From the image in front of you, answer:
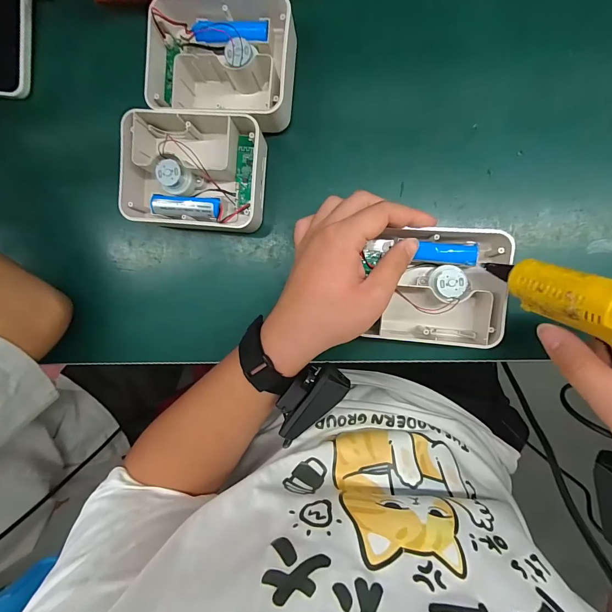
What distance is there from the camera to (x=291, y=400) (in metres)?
0.270

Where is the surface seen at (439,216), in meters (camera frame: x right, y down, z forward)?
(0.128, -0.086, 0.311)

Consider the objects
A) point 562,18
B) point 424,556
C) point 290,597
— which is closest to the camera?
point 290,597

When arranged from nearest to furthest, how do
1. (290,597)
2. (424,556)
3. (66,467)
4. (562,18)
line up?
(290,597) → (424,556) → (562,18) → (66,467)

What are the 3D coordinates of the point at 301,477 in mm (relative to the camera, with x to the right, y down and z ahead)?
(-4, 170, 323)

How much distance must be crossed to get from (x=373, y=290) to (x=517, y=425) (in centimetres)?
37.5

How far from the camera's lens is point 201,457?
1.003 ft

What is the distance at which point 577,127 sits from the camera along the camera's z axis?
0.952 ft

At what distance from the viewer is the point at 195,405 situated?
307mm

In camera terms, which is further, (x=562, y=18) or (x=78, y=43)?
(x=78, y=43)

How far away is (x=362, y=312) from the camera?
0.252 m

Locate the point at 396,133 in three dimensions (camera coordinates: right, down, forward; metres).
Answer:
(0.086, -0.163, 0.310)

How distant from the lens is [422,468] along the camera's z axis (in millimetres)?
338

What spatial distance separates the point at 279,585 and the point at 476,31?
1.489 ft

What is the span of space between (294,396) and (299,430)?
3.4cm

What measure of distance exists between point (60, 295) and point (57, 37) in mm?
263

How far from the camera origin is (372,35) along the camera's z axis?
291mm

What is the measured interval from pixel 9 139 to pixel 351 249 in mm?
429

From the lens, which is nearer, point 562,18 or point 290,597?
point 290,597

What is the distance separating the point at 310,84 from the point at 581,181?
0.868ft

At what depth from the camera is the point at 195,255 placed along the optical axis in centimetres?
34.5

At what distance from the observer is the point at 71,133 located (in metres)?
0.377

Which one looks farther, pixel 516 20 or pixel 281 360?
pixel 516 20
